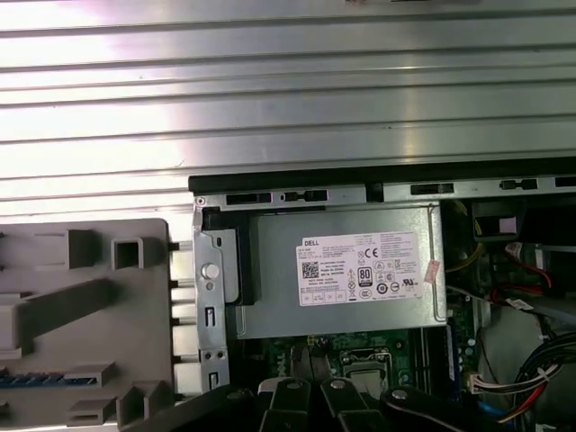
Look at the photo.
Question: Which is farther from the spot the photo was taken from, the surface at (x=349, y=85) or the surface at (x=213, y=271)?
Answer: the surface at (x=349, y=85)

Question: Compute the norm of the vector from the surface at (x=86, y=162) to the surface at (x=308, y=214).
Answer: around 0.281m

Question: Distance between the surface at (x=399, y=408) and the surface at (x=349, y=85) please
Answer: around 0.350m

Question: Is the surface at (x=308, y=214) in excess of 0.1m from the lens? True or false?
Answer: true

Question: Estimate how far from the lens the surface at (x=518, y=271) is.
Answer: around 0.370m

